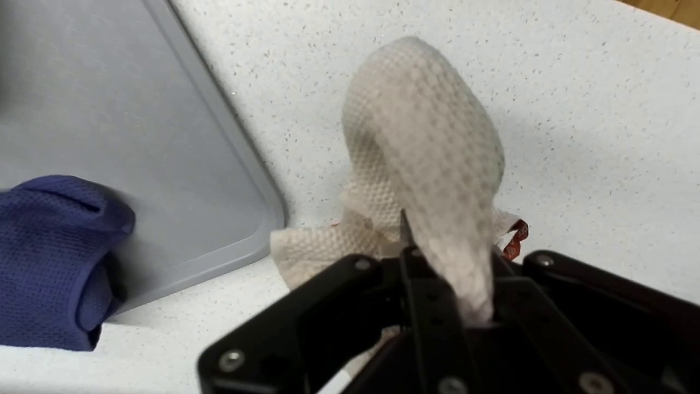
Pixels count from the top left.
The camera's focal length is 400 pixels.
In the real scene, pixel (266, 97) and the cloth at pixel (427, 120) are separated by 0.229 m, point to point.
Between pixel (266, 97) and the cloth at pixel (427, 120), the one more in the foreground is the cloth at pixel (427, 120).
The direct distance between pixel (624, 216) and pixel (204, 371) works out to 0.479 m.
The vector from pixel (508, 162) to pixel (213, 308) has a length of 0.347 m.
